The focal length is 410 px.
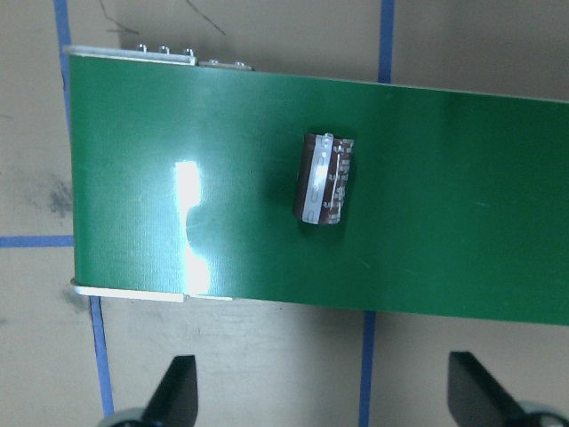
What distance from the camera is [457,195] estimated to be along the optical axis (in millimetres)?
270

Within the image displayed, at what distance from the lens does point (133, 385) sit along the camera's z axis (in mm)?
383

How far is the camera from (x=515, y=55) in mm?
316

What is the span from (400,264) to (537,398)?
240mm

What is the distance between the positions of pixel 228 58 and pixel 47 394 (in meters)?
0.348

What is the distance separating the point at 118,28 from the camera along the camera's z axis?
0.310m

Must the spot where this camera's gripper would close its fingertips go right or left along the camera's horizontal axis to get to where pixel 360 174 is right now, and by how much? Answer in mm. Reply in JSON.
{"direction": "right", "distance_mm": 35}

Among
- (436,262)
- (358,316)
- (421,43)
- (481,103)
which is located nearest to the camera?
(481,103)

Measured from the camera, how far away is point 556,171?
267 mm

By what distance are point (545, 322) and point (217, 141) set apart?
25.8 cm

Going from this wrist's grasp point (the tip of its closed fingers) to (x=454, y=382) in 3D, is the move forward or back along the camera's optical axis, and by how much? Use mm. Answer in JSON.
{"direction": "back", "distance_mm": 21}

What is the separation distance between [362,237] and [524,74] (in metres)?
0.188

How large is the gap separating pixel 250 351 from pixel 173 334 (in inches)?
2.79

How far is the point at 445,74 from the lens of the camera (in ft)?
1.042

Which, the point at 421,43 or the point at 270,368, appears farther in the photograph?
the point at 270,368

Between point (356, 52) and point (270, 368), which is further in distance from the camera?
point (270, 368)

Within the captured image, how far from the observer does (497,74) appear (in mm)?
318

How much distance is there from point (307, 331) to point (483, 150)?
21.1 cm

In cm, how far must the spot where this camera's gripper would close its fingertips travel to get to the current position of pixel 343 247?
12.3

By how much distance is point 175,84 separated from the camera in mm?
250

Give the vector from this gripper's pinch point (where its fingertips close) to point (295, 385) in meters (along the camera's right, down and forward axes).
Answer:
(-0.005, 0.103, 0.223)

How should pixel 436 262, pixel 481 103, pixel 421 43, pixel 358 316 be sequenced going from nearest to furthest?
pixel 481 103 → pixel 436 262 → pixel 421 43 → pixel 358 316

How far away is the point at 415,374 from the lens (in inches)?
14.98

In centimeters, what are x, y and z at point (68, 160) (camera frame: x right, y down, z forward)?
(-17.9, -4.2, 33.3)

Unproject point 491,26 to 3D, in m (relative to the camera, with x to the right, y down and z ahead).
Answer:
(0.154, -0.142, 0.311)

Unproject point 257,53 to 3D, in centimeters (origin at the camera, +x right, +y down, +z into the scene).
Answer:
(-2.4, -12.2, 31.4)

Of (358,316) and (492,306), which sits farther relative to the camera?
(358,316)
